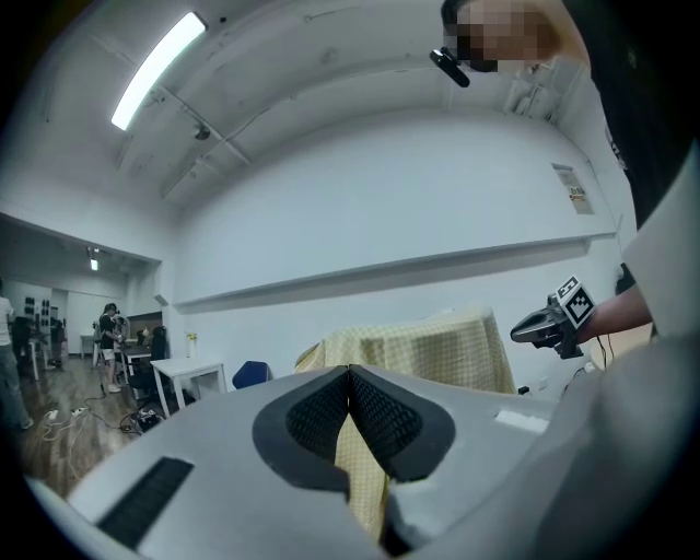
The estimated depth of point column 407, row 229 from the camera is 40.3 inches.
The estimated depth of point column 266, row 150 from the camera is 58.6 inches.
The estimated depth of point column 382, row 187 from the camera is 43.5 inches.
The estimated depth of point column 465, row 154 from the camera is 38.3 inches.
